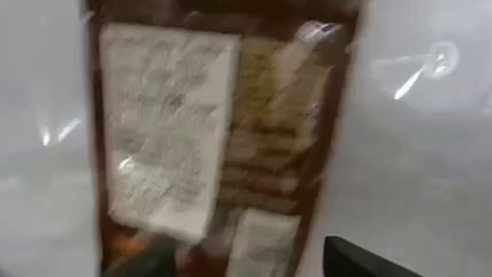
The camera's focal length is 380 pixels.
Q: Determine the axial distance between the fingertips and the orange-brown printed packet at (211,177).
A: about 0.028 m
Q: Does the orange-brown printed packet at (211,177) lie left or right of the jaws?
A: left
